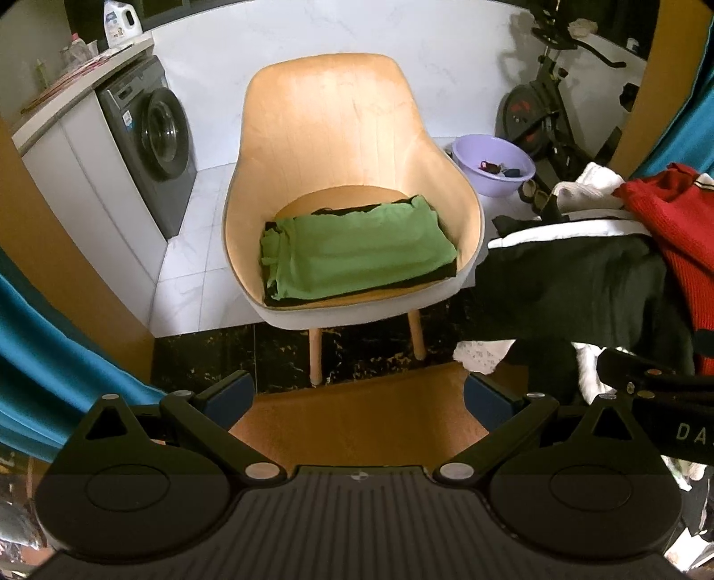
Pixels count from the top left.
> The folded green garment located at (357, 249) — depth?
Depth: 0.716 m.
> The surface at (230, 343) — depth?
Depth: 1.096 m.
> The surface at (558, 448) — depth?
Depth: 0.061 m.
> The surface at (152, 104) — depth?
Depth: 1.073 m.
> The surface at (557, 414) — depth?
Depth: 0.081 m.
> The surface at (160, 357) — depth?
Depth: 1.064 m.
